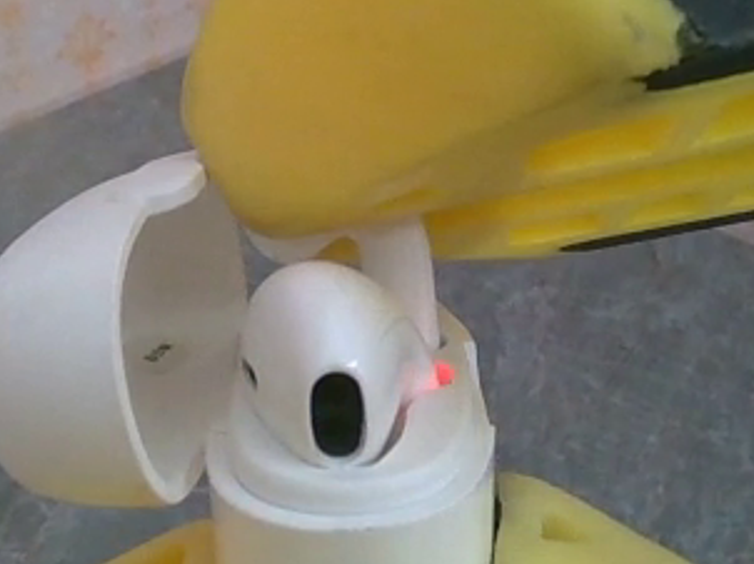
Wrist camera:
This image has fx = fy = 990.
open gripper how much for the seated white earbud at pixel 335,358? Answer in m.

0.013

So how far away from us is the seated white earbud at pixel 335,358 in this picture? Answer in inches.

2.5

